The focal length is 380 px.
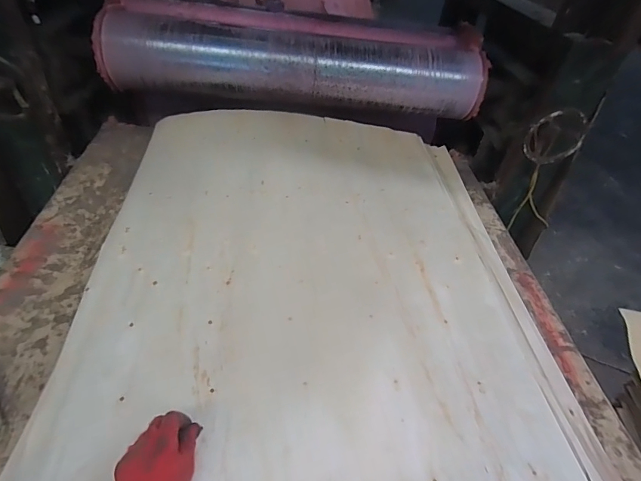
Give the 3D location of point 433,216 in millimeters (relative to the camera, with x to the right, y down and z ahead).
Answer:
(291, -61, 966)

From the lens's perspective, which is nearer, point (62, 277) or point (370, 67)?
point (62, 277)

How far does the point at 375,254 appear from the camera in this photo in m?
0.810

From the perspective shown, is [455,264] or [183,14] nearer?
[455,264]

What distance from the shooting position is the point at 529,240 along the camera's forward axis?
1.363 meters

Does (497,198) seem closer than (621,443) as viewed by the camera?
No

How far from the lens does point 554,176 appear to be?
1.184 m

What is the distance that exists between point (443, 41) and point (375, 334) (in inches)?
37.69

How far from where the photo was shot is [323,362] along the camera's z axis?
624mm

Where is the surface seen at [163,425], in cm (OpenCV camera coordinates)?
(-19.6, 23.2, 48.3)

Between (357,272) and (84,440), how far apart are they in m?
0.502

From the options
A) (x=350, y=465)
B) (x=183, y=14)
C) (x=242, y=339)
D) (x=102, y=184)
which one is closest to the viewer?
(x=350, y=465)

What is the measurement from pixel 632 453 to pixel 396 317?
45.7 cm

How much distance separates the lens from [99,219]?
867mm

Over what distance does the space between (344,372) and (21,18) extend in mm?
1015

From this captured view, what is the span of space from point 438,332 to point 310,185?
0.453m

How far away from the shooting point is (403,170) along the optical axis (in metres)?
1.073

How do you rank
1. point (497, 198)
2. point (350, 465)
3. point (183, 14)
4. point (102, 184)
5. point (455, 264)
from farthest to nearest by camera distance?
point (497, 198), point (183, 14), point (102, 184), point (455, 264), point (350, 465)

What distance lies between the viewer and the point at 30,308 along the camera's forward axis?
69.6 centimetres

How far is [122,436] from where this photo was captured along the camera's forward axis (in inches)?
20.59

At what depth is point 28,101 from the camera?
0.882 m

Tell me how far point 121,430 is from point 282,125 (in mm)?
821

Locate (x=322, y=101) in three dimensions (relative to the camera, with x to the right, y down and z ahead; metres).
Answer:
(0.008, -0.431, 1.156)
